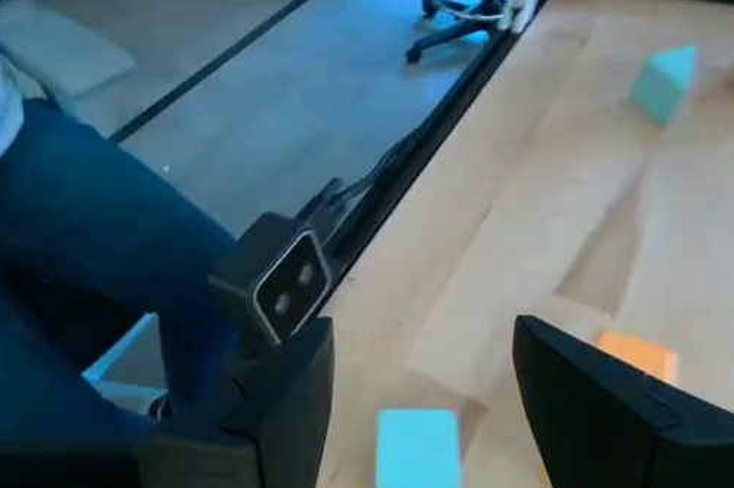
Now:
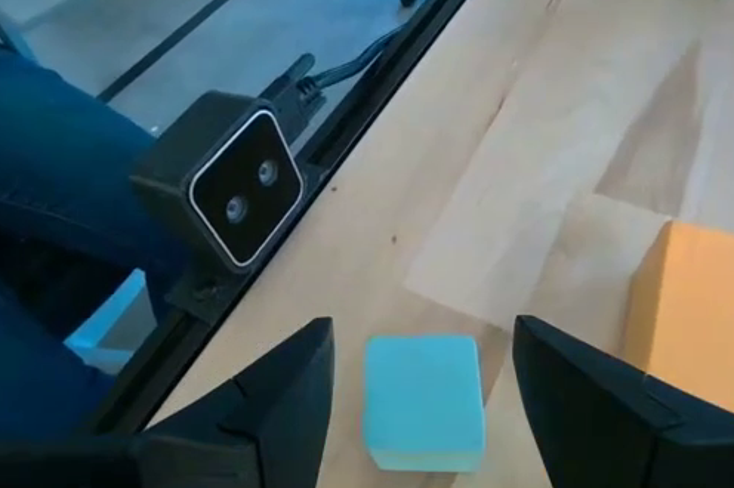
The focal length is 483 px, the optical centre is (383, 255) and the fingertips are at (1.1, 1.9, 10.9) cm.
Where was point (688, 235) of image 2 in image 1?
[614, 341]
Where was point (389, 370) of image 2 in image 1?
[394, 435]
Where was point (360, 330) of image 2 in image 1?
[371, 398]
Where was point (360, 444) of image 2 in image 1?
out of view
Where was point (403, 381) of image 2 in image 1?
[403, 443]
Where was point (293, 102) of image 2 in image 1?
[325, 215]
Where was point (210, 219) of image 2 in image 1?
[265, 312]
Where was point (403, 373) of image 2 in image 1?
[403, 438]
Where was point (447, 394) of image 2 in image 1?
[434, 455]
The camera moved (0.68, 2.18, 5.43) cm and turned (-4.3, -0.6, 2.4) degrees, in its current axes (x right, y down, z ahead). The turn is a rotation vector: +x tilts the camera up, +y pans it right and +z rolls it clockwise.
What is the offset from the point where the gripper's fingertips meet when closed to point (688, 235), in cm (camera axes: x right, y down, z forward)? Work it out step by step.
Match in image 1: (614, 341)
Lens distortion: small
With the camera's turn undone = (614, 341) rotated by (4.3, 0.6, -2.4) degrees = (621, 295)
Parallax in x = 621 - 688 = -67 px
Pixels from centre = 621 - 383 = 238 px
Depth = (focal length × move right - pixels from centre × move ahead) / parallax = (483 × 0.68 - 238 × 5.43) / (-67) = (328.44 - 1292.34) / (-67) = -963.9 / (-67) = 14.4 cm
Right of the camera = (x - centre x) × depth / focal length = (688 - 383) × 14.4 / 483 = 9.1 cm
Down from the camera = (y - centre y) × depth / focal length = (235 - 255) × 14.4 / 483 = -0.6 cm
From the fingertips = (right, down, depth) - fingertips = (9.1, -0.6, 14.4) - (1.1, 1.9, 10.9) = (8.0, -2.5, 3.5) cm
Between the fingers? no
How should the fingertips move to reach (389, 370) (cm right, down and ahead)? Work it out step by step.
Match in image 1: (394, 435)
Lens distortion: small
With the camera's turn undone = (394, 435) rotated by (4.3, 0.6, -2.4) degrees = (405, 394)
Parallax in y = 394 - 370 = 24 px
Pixels from centre = 394 - 255 = 139 px
Depth = (focal length × move down - pixels from centre × move ahead) / parallax = (483 × 2.18 - 139 × 5.43) / 24 = (1052.94 - 754.77) / 24 = 298.17 / 24 = 12.4 cm
Right of the camera = (x - centre x) × depth / focal length = (389 - 383) × 12.4 / 483 = 0.2 cm
Down from the camera = (y - centre y) × depth / focal length = (370 - 255) × 12.4 / 483 = 3.0 cm
From the fingertips = (right, down, depth) - fingertips = (0.2, 3.0, 12.4) - (1.1, 1.9, 10.9) = (-0.9, 1.1, 1.5) cm
Between the fingers? maybe
